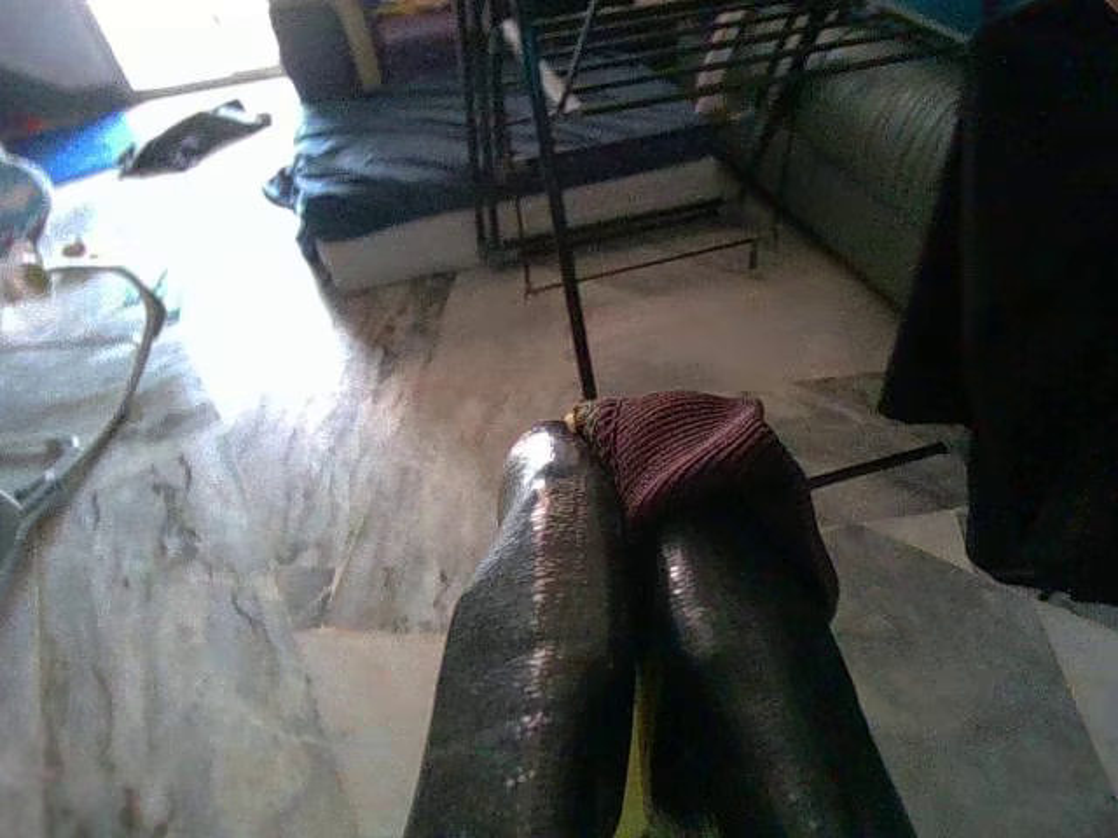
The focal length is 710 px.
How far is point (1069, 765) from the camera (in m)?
0.716
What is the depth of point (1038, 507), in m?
0.486
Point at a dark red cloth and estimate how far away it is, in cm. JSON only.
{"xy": [673, 449], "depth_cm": 7.1}
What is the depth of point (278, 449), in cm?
108.2
